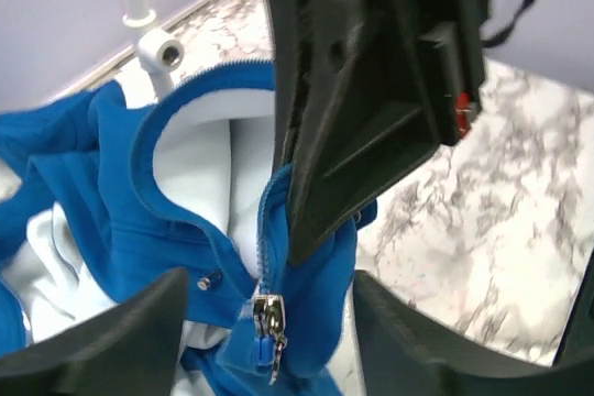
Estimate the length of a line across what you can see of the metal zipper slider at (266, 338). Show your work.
Actual size ≈ 1.2 cm
Edges: (256, 339), (286, 338)
Size in the image = sqrt((286 - 256)^2 + (339 - 338)^2) = 30 px
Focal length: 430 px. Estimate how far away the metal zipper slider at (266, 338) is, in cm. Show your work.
Distance from the camera = focal length * actual size / size in the image = 430 * 1.2 / 30 = 17.2 cm
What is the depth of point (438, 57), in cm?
14.8
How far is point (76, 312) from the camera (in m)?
0.39
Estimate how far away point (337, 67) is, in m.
0.14
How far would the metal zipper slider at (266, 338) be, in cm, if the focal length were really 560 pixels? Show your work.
Distance from the camera = focal length * actual size / size in the image = 560 * 1.2 / 30 = 22.4 cm
